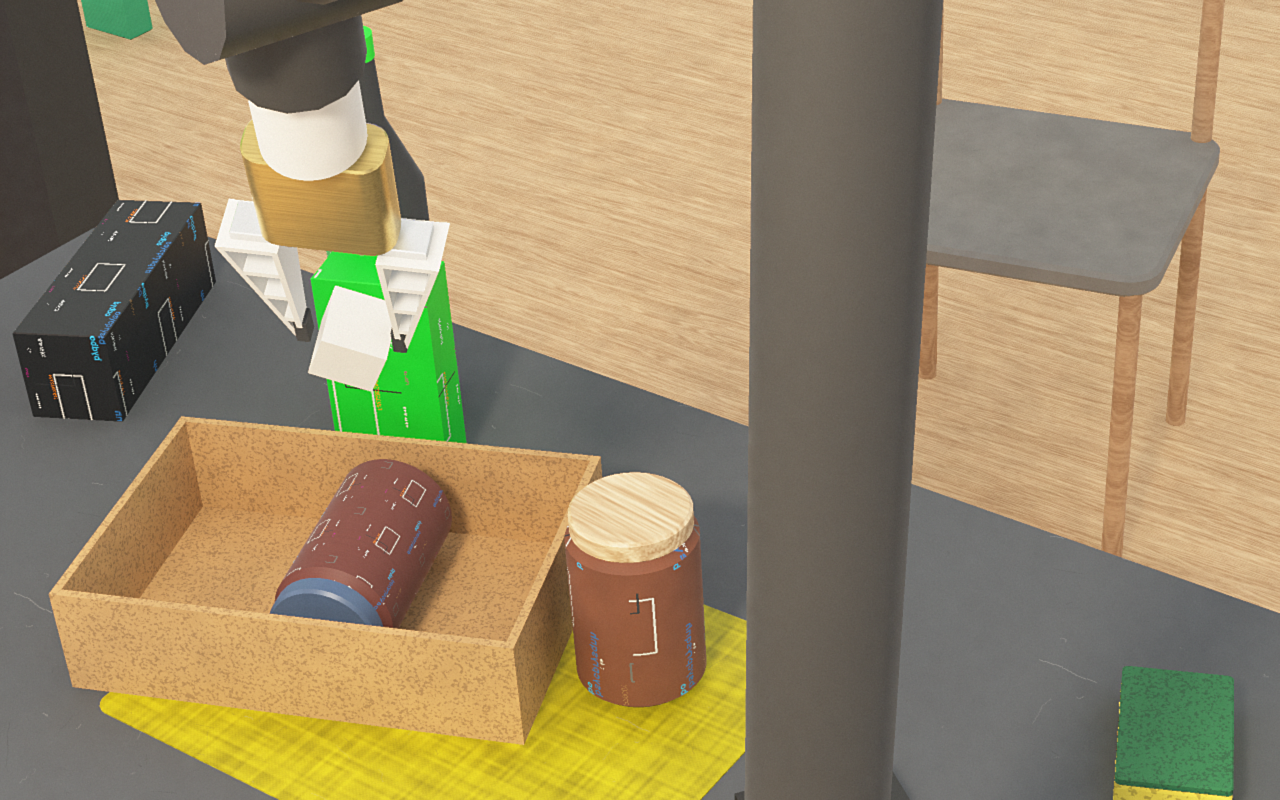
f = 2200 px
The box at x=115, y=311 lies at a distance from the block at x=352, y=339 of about 2 feet.
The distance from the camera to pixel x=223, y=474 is 5 feet.
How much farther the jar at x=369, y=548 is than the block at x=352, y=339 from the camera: 1 foot.
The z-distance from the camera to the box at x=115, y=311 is 5 feet.
